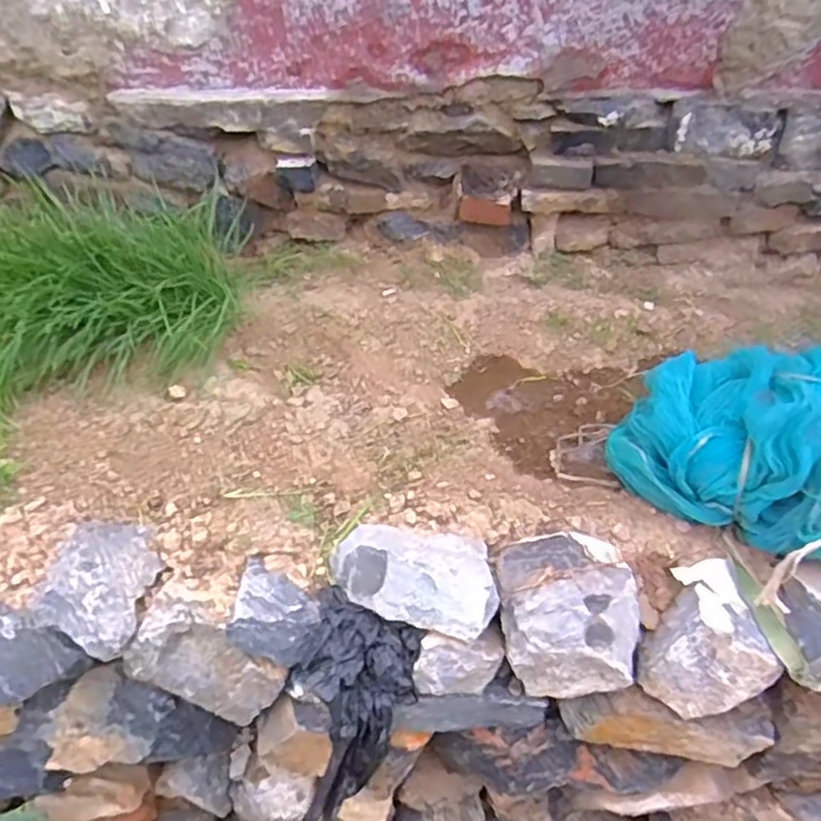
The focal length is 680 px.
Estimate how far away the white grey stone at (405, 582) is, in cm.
90.3
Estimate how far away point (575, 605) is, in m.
0.85
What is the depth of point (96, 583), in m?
0.90
